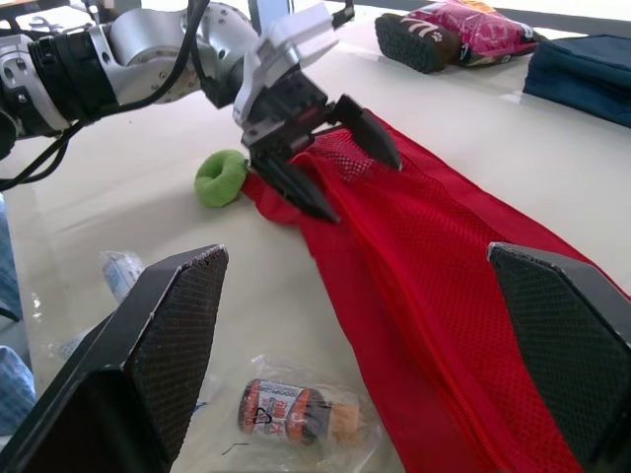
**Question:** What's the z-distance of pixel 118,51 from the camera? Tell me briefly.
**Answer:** Pixel 118,51 has a depth from the camera of 297 mm.

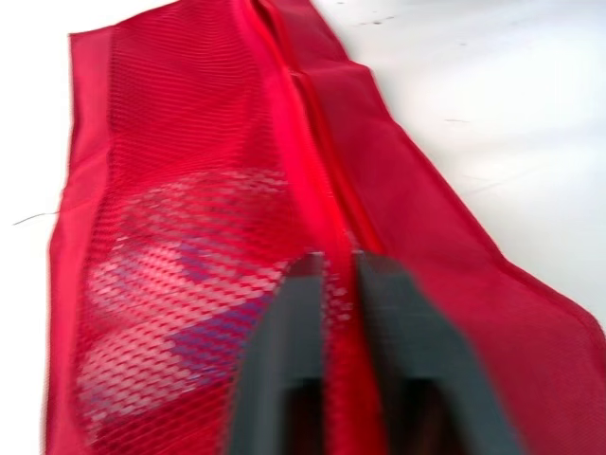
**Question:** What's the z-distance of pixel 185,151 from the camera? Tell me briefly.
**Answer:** Pixel 185,151 has a depth from the camera of 163 mm.

